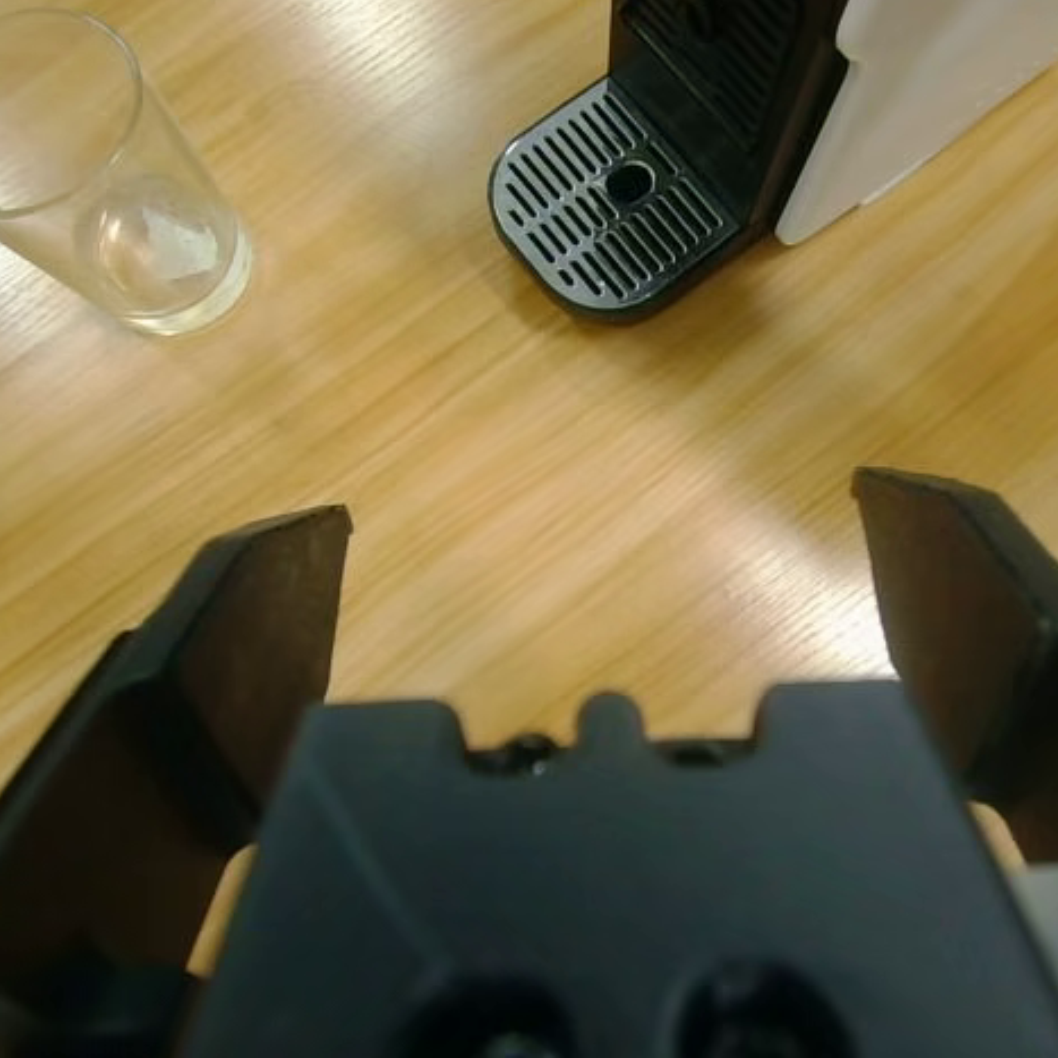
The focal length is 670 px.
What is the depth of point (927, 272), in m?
0.284
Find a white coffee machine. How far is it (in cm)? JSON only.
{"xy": [766, 100], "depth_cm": 20.4}
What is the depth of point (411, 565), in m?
0.259
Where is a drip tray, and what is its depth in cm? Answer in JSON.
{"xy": [601, 207], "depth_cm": 25.8}
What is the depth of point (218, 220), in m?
0.245
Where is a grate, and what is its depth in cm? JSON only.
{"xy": [726, 28], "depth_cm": 19.7}
